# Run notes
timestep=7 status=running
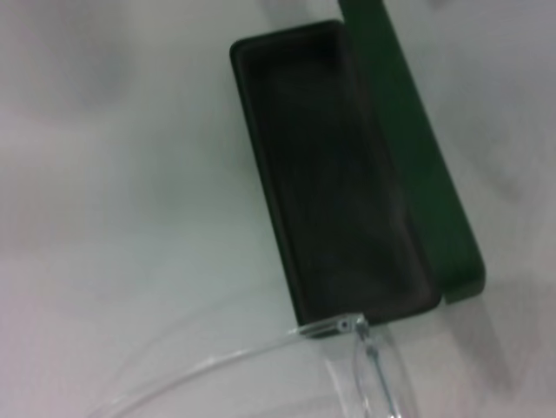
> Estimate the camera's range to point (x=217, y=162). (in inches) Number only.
10.8
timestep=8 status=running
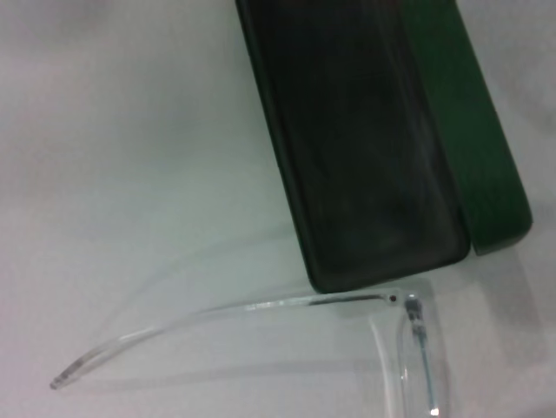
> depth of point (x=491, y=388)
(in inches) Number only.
8.3
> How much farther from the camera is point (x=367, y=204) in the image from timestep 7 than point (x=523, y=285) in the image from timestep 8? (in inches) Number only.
1.4
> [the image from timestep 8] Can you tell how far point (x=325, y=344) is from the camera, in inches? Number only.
8.6
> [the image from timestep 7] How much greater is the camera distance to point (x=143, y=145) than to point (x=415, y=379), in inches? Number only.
1.8
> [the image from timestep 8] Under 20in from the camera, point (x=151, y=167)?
Yep
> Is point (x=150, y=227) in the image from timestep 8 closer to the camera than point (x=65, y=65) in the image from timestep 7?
Yep
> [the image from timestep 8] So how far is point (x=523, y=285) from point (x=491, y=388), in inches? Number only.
1.7
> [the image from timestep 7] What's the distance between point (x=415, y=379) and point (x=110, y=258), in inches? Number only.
6.0
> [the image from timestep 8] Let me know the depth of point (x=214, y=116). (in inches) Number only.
9.5
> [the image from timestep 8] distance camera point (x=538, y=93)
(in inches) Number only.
9.2
